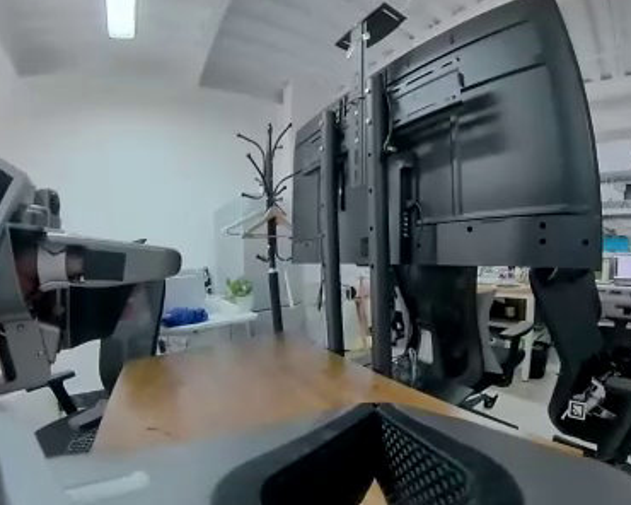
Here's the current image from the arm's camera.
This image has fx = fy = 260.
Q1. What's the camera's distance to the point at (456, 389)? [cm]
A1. Approximately 61.8 cm.

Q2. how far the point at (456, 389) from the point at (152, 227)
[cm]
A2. Approximately 232.4 cm.

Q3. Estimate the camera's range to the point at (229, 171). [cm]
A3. Approximately 237.4 cm.

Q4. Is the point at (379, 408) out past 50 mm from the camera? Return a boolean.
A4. True

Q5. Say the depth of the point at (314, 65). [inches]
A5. Approximately 92.1 in.

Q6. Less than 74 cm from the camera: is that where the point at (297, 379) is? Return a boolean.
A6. True

